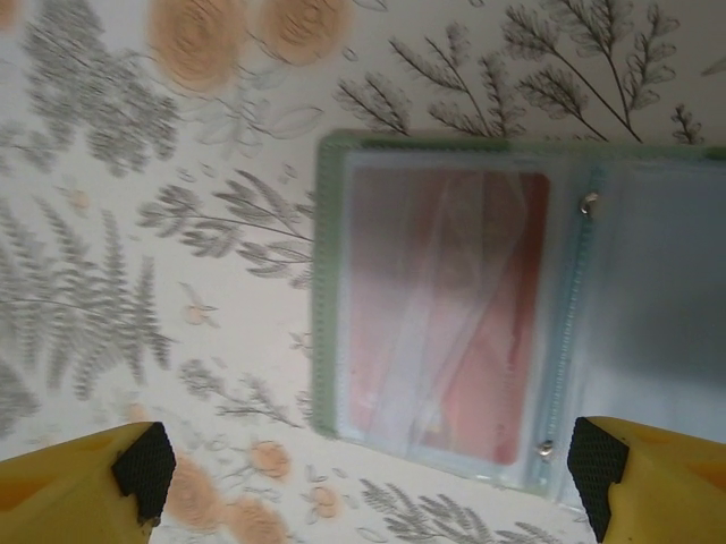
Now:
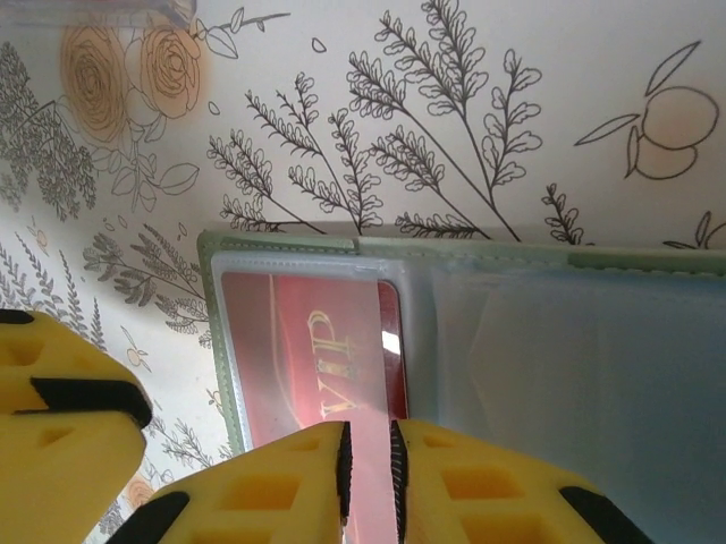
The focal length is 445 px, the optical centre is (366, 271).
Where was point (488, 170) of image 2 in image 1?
[627, 98]
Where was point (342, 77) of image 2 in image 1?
[497, 27]
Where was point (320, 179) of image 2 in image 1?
[463, 114]
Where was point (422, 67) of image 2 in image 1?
[575, 18]
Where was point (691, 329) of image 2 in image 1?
out of view
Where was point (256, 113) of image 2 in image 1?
[401, 59]
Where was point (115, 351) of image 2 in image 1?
[167, 313]
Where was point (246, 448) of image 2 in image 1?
[339, 386]
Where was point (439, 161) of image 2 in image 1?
[584, 93]
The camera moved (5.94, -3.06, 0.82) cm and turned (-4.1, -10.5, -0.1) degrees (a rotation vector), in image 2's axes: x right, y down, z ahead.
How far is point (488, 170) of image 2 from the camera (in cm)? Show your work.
Match in image 1: (627, 98)
Lens distortion: small
Without the rotation = (627, 98) rotated by (4.1, 10.5, 0.1) degrees = (764, 32)
Disparity in x = 764 − 488 = 276 px
Pixels from centre = 764 − 366 = 398 px
Depth = (focal length × move right − pixels from centre × move ahead) / disparity = (445 × 5.94 − 398 × 0.82) / 276 = (2643.3 − 326.36) / 276 = 2316.94 / 276 = 8.4 cm
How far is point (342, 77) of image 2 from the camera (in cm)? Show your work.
Match in image 1: (497, 27)
Lens distortion: small
Without the rotation = (497, 27) rotated by (4.1, 10.5, 0.1) degrees = (601, -37)
Disparity in x = 601 − 342 = 259 px
Pixels from centre = 601 − 366 = 235 px
Depth = (focal length × move right − pixels from centre × move ahead) / disparity = (445 × 5.94 − 235 × 0.82) / 259 = (2643.3 − 192.7) / 259 = 2450.6 / 259 = 9.5 cm
